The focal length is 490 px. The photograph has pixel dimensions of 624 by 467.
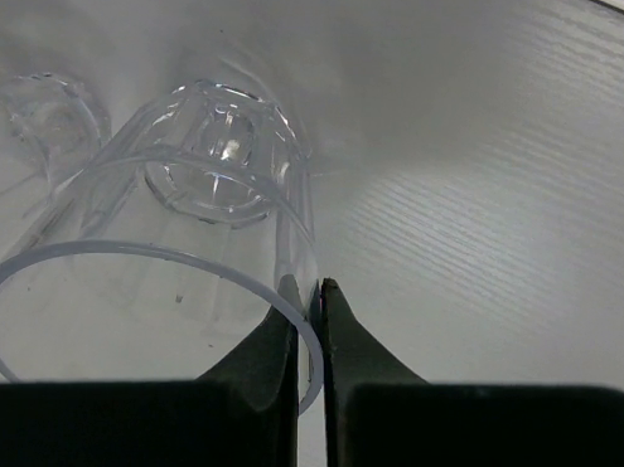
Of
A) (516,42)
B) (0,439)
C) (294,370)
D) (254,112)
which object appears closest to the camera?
(0,439)

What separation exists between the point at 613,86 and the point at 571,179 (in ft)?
0.10

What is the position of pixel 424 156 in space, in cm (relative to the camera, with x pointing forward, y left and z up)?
(17.3, -4.0, 2.7)

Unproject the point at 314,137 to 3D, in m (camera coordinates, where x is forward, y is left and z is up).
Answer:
(0.182, -0.001, 0.035)

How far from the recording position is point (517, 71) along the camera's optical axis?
150 mm

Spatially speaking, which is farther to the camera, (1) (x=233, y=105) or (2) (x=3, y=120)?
(2) (x=3, y=120)

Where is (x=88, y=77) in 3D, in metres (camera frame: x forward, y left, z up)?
(0.198, 0.091, 0.064)

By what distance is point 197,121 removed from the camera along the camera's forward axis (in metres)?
0.18

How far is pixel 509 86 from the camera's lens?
153 mm

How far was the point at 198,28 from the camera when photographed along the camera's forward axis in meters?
0.17

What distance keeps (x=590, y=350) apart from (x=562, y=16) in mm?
124

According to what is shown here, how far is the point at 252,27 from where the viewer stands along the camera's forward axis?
16.8 centimetres

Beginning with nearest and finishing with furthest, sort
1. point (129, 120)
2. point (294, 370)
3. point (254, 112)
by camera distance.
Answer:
point (294, 370) → point (254, 112) → point (129, 120)

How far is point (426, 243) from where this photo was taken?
0.619 ft

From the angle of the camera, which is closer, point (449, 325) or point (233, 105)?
point (233, 105)

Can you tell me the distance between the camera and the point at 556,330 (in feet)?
0.62

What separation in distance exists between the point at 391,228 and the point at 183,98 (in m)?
0.09

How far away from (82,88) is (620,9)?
19.4 centimetres

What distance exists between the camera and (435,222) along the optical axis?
183 mm

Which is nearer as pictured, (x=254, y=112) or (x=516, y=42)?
(x=516, y=42)

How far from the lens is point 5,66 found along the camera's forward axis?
0.21 m

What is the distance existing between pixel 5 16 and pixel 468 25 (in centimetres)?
18.1

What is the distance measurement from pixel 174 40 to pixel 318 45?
55 millimetres
